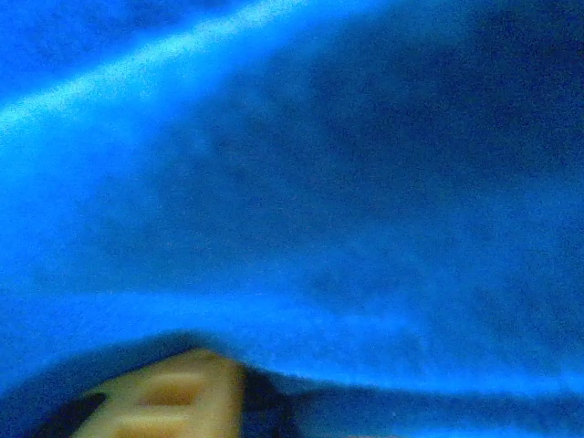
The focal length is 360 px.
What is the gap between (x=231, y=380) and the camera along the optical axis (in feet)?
0.23

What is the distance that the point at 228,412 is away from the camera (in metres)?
0.06

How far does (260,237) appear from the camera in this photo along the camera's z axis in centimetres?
4.9

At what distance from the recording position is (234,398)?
0.222 feet

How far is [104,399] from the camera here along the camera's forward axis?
2.44 inches

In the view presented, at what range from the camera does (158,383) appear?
6.9 cm
